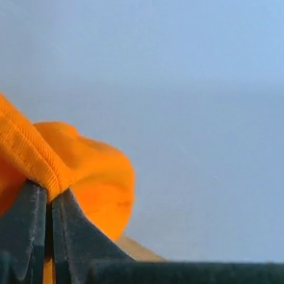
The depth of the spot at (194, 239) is 87.2cm.
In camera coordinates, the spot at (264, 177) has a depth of 72.3cm.
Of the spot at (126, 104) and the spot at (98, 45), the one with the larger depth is the spot at (126, 104).
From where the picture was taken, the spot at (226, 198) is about 76.4cm away.
